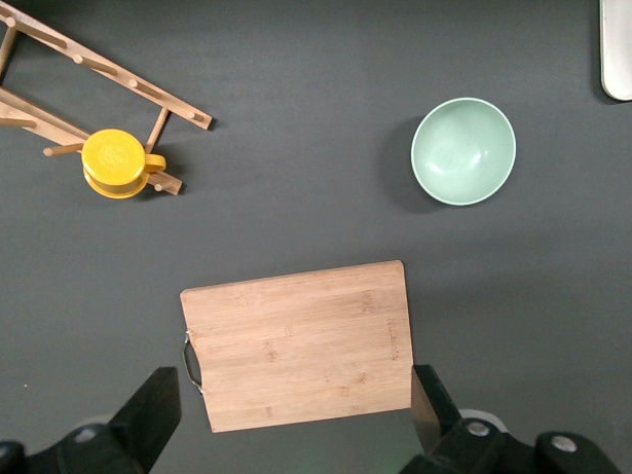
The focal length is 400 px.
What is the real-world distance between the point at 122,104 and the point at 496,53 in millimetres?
517

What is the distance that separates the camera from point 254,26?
1.749 ft

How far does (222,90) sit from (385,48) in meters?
0.230

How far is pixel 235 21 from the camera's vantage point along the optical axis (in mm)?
532

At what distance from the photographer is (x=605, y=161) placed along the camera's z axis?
56.1cm

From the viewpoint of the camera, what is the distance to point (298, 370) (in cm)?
61.4

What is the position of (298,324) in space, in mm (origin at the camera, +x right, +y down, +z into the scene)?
(-26, 131, 598)

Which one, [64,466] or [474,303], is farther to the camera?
[474,303]

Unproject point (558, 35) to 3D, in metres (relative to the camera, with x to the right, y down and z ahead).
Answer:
(0.328, -0.272, 0.532)

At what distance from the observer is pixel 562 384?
627 millimetres

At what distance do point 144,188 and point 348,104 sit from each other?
1.033ft

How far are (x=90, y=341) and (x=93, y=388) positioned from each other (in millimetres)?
80

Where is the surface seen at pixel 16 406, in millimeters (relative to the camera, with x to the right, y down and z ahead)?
(-483, 274, 643)

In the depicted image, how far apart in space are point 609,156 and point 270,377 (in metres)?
0.596

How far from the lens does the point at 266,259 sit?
0.594 meters

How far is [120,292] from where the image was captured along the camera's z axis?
606 mm

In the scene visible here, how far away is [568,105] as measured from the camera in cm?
54.8

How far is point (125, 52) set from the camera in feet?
1.772

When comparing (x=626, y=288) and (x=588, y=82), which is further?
(x=626, y=288)

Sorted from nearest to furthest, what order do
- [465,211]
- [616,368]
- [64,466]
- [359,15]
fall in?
[64,466] < [359,15] < [465,211] < [616,368]

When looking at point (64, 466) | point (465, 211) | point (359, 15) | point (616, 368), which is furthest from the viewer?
point (616, 368)

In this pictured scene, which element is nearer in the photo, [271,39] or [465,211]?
[271,39]

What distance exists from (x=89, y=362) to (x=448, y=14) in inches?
28.96
